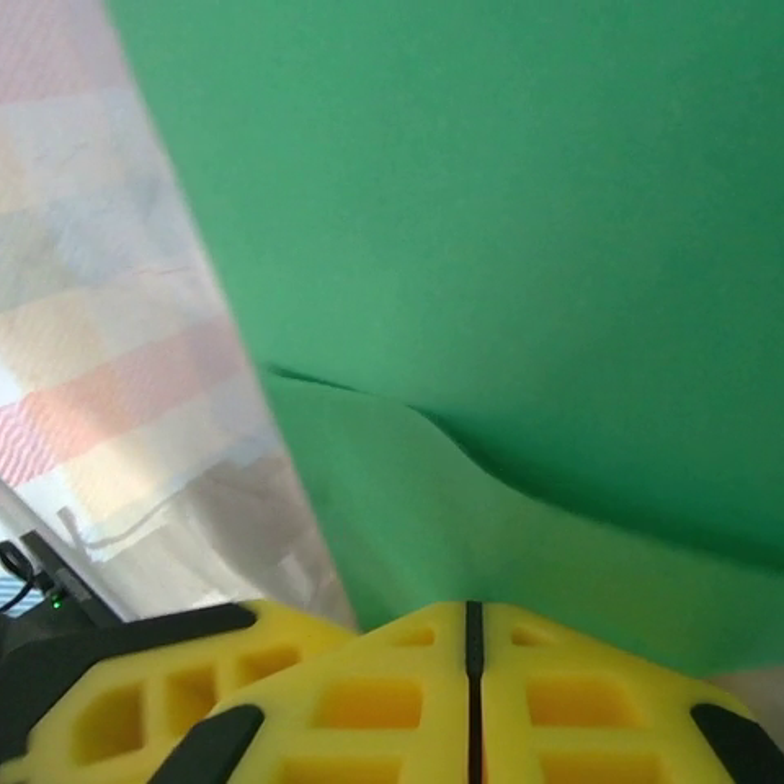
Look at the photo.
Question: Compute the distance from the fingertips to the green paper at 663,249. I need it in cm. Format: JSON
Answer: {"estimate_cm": 6.4}

